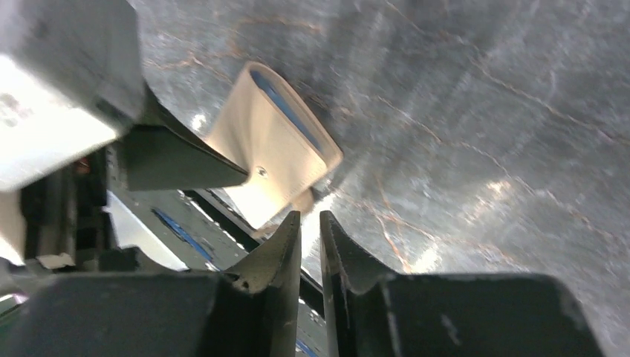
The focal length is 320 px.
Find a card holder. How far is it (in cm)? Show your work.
Pixel: (267, 134)
Endpoints: (228, 99), (303, 199)
Size in the image = √((303 - 228)² + (199 - 99)²) = 125 px
Actual size ≈ 8.3 cm
Depth = focal length × actual size / size in the image = 320 × 8.3 / 125 = 21.2 cm
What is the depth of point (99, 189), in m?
0.13
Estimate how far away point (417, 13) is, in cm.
13.6
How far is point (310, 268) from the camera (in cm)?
25.7
